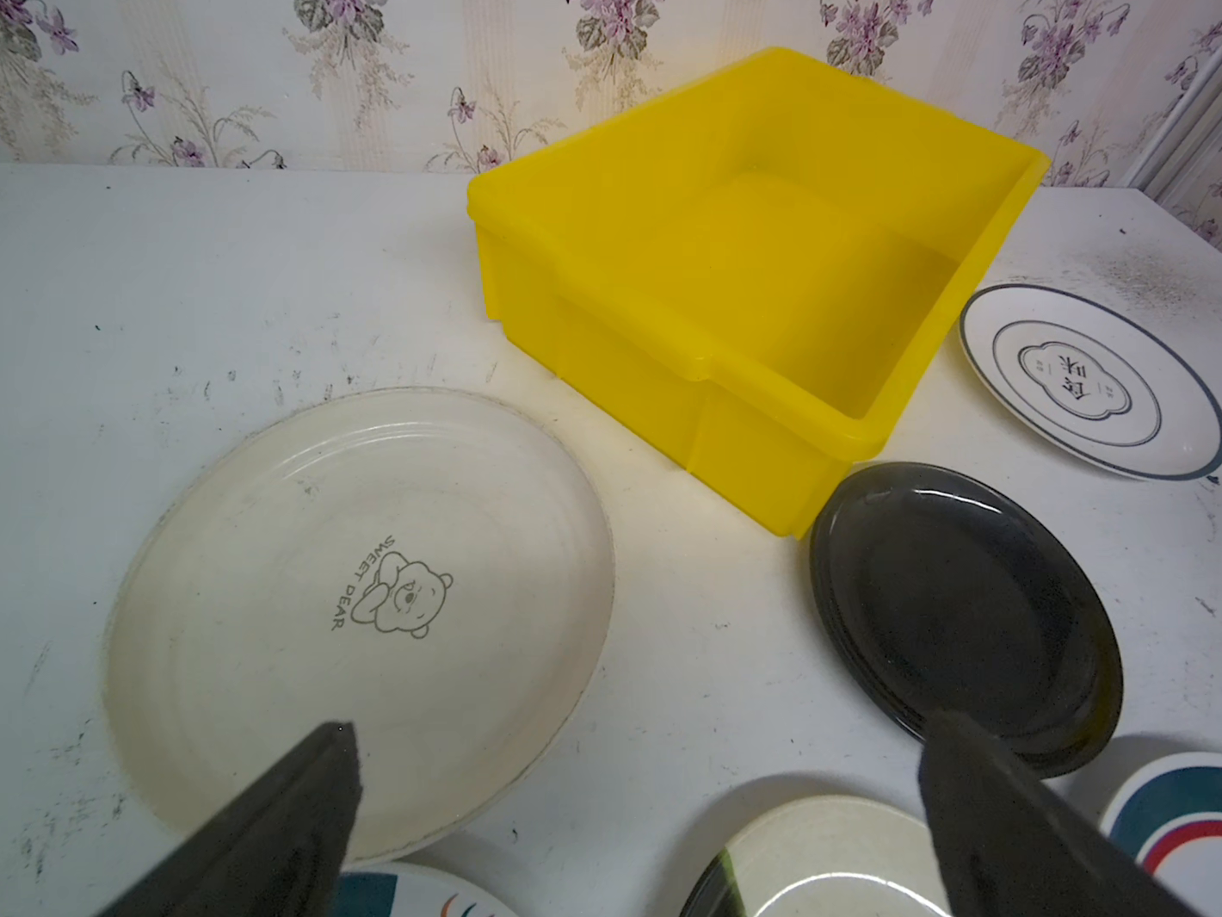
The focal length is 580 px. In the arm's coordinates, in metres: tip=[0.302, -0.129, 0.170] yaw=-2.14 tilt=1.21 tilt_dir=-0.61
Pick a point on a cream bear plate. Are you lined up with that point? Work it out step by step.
Cream bear plate: at (376, 576)
Spot straight below the gripper: (590, 890)
Error right in the picture ≈ -0.106 m
Error up in the picture ≈ 0.109 m
Picture right, in the arm's axes = (cos(yaw), sin(yaw)) = (cos(-2.14), sin(-2.14)) = (-0.539, -0.842)
Picture up, in the arm's axes = (-sin(yaw), cos(yaw)) = (0.842, -0.539)
Move = error right * picture right + error up * picture up = -0.106 * (-0.539, -0.842) + 0.109 * (0.842, -0.539) = (0.149, 0.031) m
Goal = tip + move = (0.302, -0.129) + (0.149, 0.031) = (0.451, -0.098) m
Length of the move = sqrt(0.149^2 + 0.031^2) = 0.152 m
Lined up (within 0.02 m)? 0.152 >= 0.02, so no
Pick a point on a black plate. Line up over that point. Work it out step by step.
Black plate: at (956, 602)
Spot straight below the gripper: (590, 890)
Error right in the picture ≈ 0.183 m
Error up in the picture ≈ 0.113 m
Picture right, in the arm's axes = (cos(yaw), sin(yaw)) = (cos(-2.14), sin(-2.14)) = (-0.539, -0.842)
Picture up, in the arm's axes = (-sin(yaw), cos(yaw)) = (0.842, -0.539)
Move = error right * picture right + error up * picture up = 0.183 * (-0.539, -0.842) + 0.113 * (0.842, -0.539) = (-0.003, -0.215) m
Goal = tip + move = (0.302, -0.129) + (-0.003, -0.215) = (0.299, -0.344) m
Length of the move = sqrt((-0.003)^2 + (-0.215)^2) = 0.215 m
Already lined up (within 0.02 m)? 0.215 >= 0.02, so no
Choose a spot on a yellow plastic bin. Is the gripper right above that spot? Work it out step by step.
Yellow plastic bin: at (737, 253)
Spot straight below the gripper: (590, 890)
Error right in the picture ≈ 0.098 m
Error up in the picture ≈ 0.385 m
Picture right, in the arm's axes = (cos(yaw), sin(yaw)) = (cos(-2.14), sin(-2.14)) = (-0.539, -0.842)
Picture up, in the arm's axes = (-sin(yaw), cos(yaw)) = (0.842, -0.539)
Move = error right * picture right + error up * picture up = 0.098 * (-0.539, -0.842) + 0.385 * (0.842, -0.539) = (0.271, -0.290) m
Goal = tip + move = (0.302, -0.129) + (0.271, -0.290) = (0.573, -0.419) m
Length of the move = sqrt(0.271^2 + (-0.290)^2) = 0.397 m
Lined up (within 0.02 m)? 0.397 >= 0.02, so no
